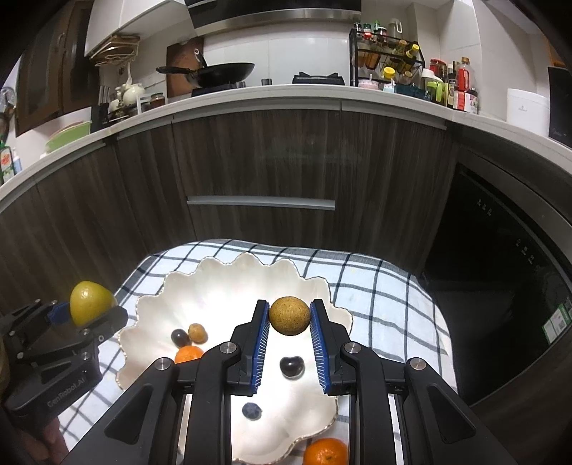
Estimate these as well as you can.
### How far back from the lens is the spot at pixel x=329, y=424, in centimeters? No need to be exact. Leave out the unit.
14

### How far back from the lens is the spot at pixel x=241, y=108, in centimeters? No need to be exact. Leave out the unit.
59

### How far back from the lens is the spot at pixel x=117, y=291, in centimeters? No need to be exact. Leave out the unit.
33

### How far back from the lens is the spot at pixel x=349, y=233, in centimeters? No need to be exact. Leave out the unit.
80

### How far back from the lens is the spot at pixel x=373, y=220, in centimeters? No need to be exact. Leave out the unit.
75

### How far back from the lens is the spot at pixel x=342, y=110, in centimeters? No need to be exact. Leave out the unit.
55

